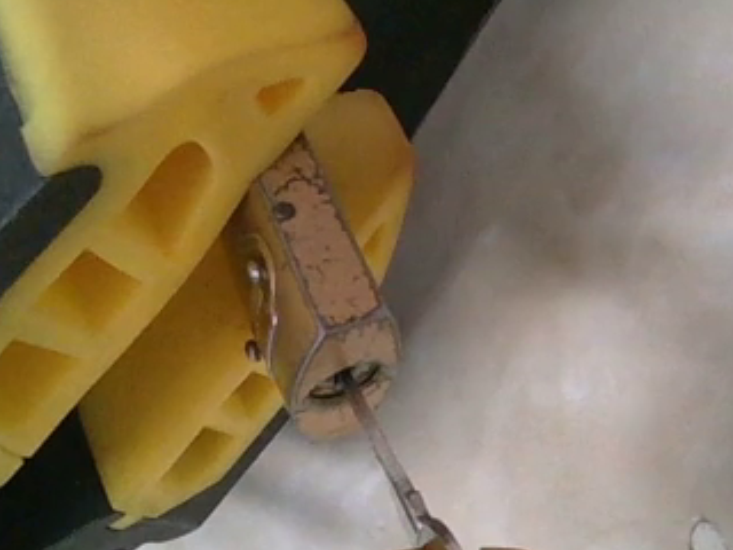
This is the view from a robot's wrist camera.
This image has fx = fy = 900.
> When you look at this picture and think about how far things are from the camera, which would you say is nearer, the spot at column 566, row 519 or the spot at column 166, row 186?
the spot at column 166, row 186
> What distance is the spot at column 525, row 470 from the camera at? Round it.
0.14m
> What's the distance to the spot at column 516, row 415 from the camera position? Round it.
0.14m
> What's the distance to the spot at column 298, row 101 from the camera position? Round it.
0.10m
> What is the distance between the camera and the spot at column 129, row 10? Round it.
0.09m
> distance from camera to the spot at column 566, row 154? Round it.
0.14m
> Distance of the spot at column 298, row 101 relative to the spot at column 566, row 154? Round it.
0.05m
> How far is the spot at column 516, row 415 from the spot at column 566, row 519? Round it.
0.02m
